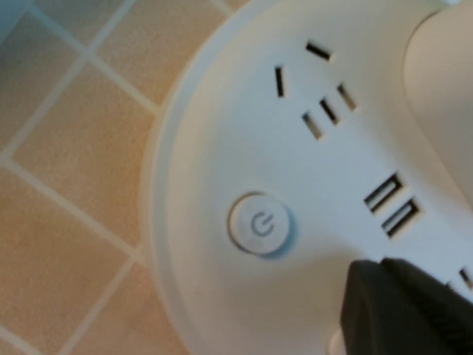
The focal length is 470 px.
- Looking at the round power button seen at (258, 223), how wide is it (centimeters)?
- 1.6 centimeters
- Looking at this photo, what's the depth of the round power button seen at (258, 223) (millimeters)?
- 116 millimeters
